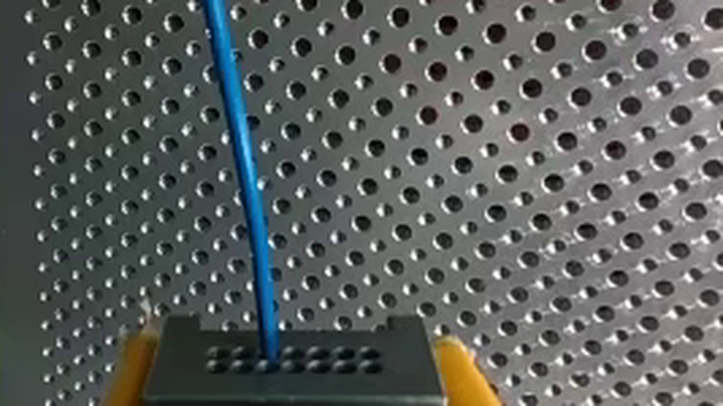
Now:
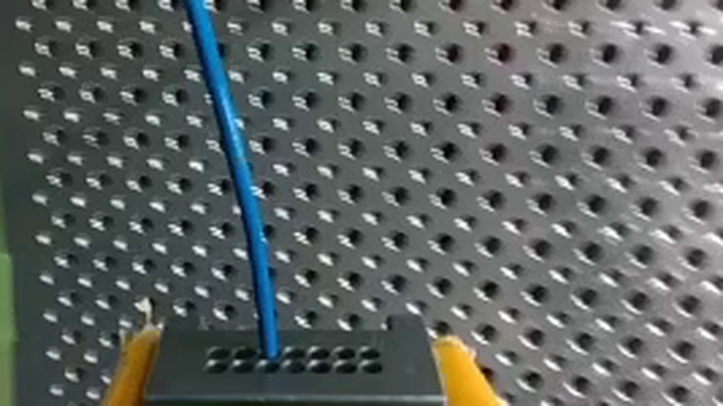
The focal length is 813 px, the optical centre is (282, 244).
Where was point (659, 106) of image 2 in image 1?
out of view
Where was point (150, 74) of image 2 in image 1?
out of view
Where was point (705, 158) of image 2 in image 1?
out of view
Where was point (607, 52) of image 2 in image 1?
out of view
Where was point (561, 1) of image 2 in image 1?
out of view
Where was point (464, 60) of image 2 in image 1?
out of view
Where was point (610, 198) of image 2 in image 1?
out of view
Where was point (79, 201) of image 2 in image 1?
out of view
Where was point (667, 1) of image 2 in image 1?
out of view
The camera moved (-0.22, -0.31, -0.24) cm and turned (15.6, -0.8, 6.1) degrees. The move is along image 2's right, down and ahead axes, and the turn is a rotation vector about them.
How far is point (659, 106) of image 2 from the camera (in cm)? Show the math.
Match in image 1: out of view, so can't triangulate
Depth ≈ 32.7 cm
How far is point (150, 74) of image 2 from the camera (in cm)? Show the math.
Match in image 1: out of view, so can't triangulate
Depth ≈ 36.8 cm
